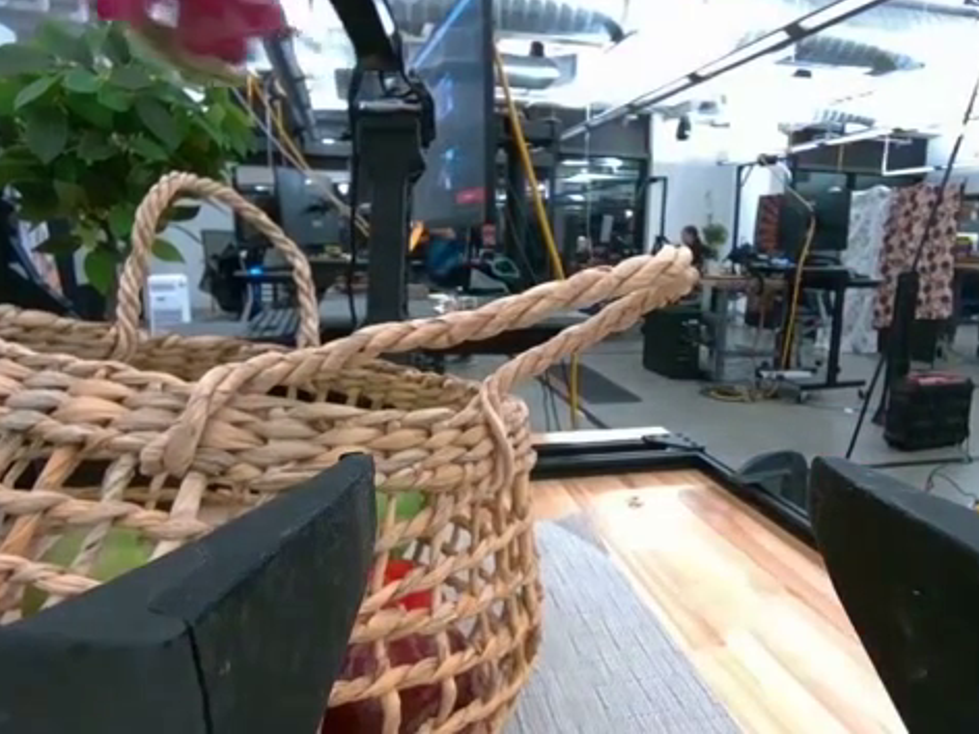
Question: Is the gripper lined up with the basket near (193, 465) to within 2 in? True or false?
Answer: False.

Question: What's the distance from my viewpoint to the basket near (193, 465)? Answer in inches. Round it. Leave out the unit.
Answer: 8

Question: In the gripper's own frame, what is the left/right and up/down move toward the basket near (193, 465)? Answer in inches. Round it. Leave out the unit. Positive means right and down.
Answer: -5, 2

